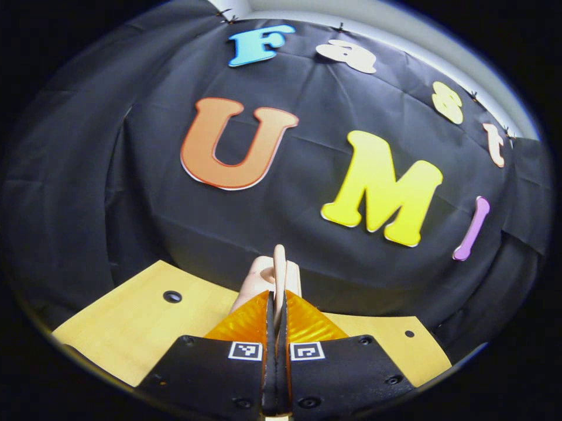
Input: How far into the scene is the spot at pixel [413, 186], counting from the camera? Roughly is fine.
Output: 16 in
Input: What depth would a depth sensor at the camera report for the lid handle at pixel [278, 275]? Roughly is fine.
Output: 5 in
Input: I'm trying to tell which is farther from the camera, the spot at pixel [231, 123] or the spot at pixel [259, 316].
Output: the spot at pixel [231, 123]
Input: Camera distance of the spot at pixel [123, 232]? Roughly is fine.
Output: 18 in
